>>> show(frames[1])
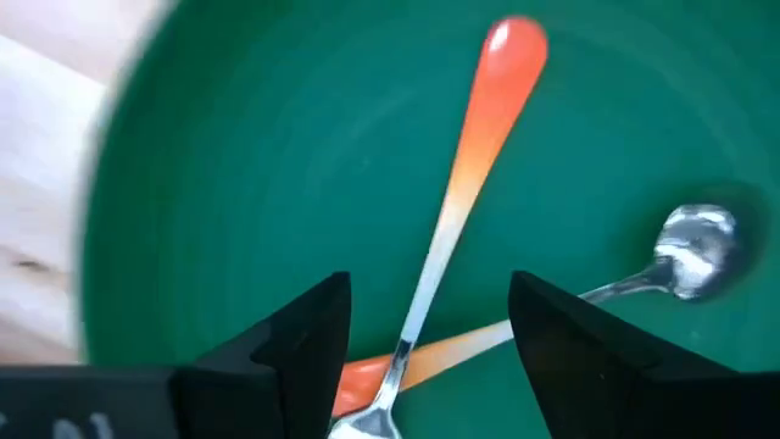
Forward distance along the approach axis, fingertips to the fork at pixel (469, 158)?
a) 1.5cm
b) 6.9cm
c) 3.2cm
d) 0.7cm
c

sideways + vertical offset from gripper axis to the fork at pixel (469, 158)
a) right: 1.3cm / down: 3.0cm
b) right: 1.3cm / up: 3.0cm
b

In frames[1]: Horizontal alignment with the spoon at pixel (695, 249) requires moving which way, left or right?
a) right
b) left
a

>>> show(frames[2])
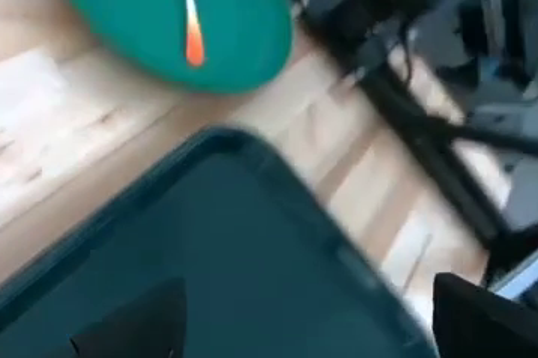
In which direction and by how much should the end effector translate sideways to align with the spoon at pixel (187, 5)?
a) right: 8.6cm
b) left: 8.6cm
b

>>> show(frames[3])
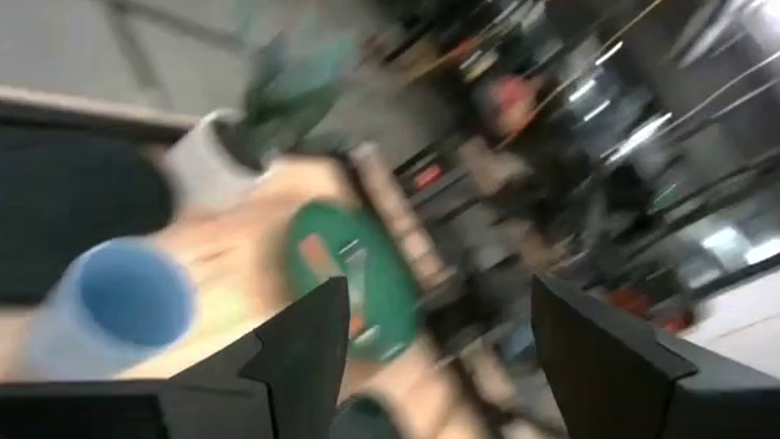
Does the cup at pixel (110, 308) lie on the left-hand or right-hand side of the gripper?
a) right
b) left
b

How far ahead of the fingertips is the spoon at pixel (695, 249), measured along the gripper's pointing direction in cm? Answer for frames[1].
1.3cm

